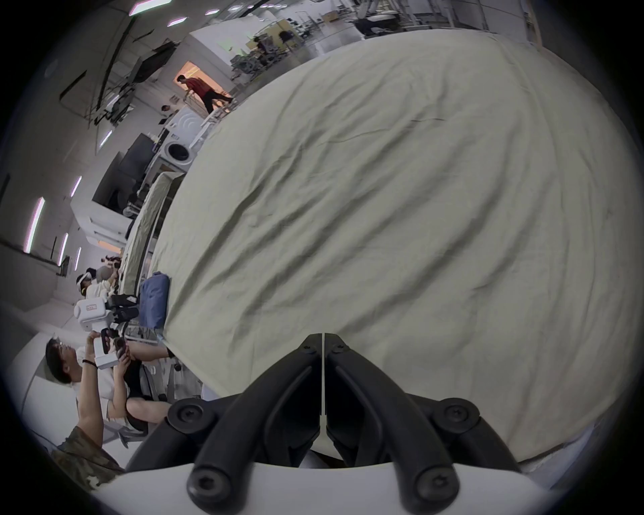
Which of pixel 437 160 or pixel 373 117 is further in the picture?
pixel 373 117

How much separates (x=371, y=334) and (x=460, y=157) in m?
0.194

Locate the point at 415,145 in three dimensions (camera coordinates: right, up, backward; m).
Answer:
(0.105, 0.126, -0.173)

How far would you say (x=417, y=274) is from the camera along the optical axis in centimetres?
13.9

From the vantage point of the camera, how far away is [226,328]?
0.756ft

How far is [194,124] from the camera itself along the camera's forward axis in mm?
1776

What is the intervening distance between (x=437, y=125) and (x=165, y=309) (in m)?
0.658

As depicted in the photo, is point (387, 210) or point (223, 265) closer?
point (387, 210)

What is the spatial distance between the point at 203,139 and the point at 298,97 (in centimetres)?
155.2

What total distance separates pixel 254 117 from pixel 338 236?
22.74 inches

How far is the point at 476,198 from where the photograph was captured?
12.7 cm

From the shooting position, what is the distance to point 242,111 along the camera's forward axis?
642 mm

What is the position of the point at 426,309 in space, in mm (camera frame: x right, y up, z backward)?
(79, -39, -128)

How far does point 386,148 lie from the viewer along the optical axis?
0.191 meters

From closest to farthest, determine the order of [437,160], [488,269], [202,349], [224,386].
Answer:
[488,269], [437,160], [224,386], [202,349]

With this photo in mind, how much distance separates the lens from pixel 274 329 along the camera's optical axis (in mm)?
192

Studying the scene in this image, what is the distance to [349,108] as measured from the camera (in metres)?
0.251

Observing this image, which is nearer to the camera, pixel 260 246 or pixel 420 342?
pixel 420 342

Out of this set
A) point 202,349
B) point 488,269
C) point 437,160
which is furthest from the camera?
point 202,349

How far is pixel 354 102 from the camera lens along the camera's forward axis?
253 mm

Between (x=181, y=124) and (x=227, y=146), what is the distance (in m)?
2.317

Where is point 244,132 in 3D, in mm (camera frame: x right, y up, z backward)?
(-231, 376, -463)

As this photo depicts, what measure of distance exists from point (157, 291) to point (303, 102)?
1.958 feet
